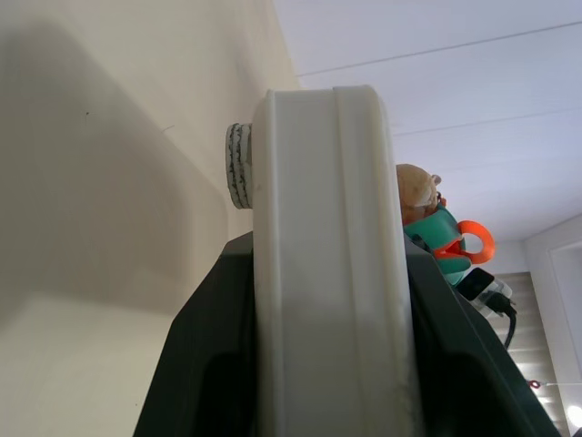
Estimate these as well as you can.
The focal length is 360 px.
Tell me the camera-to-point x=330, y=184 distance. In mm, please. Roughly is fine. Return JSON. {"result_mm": 67}
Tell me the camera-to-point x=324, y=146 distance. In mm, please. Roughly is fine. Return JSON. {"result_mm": 70}
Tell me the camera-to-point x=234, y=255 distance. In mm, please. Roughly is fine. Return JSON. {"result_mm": 74}
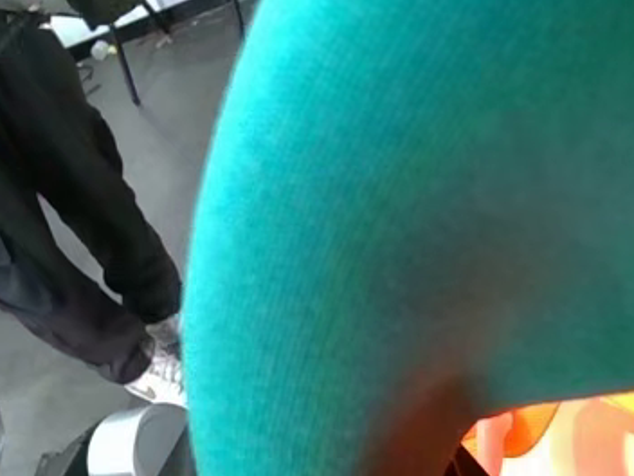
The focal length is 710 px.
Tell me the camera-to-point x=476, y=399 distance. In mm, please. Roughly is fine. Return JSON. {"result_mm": 65}
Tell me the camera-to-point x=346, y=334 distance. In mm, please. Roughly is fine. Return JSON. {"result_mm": 55}
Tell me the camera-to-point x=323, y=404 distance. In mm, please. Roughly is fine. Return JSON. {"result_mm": 55}
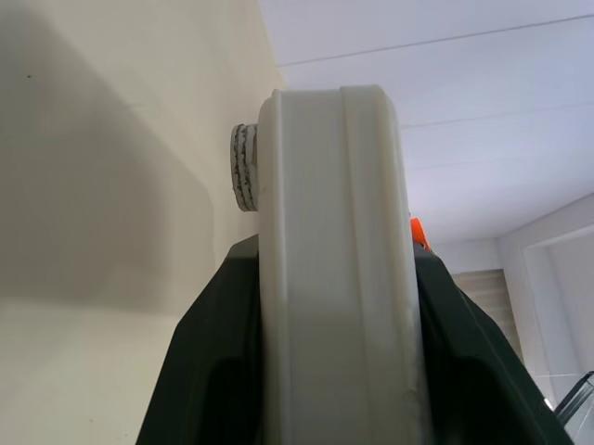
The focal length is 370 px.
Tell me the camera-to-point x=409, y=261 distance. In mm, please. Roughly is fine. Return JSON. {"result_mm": 64}
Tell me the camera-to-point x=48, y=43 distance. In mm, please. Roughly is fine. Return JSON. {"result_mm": 115}
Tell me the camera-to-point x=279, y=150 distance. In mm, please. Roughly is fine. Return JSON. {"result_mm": 71}
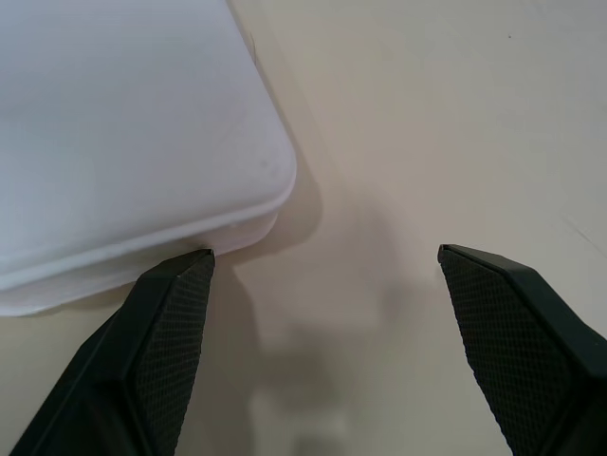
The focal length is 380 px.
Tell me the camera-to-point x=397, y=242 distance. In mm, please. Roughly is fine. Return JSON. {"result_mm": 128}
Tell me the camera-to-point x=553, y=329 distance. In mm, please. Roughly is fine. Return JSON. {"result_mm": 61}
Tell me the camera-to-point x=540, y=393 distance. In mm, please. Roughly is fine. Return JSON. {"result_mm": 63}
